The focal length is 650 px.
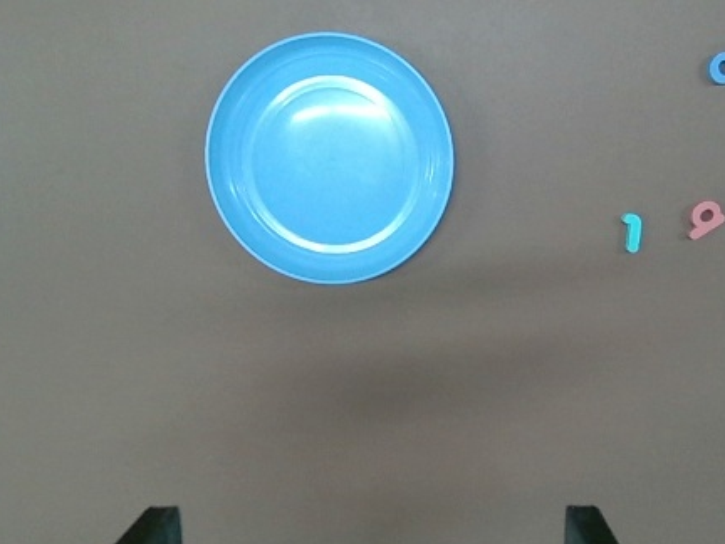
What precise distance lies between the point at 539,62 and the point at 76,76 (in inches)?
14.82

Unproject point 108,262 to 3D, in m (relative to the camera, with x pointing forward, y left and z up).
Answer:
(0.578, 0.217, 0.008)

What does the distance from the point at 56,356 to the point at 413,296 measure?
323 millimetres

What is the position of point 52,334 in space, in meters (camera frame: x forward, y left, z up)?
(0.596, 0.272, -0.056)

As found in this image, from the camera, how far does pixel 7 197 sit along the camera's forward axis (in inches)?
22.59

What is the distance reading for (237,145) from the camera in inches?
21.09

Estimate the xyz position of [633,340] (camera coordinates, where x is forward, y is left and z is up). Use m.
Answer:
(0.552, -0.238, -0.060)

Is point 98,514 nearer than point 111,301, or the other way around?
point 111,301

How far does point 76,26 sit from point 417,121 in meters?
0.284

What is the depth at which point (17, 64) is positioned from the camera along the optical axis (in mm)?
550

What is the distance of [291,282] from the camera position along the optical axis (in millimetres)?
568

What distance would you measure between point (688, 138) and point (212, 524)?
1.796ft

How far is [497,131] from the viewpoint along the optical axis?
52.7 centimetres

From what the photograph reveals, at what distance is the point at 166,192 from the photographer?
1.841 feet

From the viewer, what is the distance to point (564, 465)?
58.1cm

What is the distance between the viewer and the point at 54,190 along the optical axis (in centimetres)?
56.9

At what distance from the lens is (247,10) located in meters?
0.526

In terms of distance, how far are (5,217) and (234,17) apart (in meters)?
0.259

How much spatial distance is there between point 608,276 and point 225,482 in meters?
0.393

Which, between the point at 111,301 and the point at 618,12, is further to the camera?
the point at 111,301

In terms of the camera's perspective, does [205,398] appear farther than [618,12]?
Yes

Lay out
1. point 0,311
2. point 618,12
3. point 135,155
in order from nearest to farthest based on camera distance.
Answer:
point 618,12, point 135,155, point 0,311

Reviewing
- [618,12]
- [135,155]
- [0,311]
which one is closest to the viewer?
[618,12]
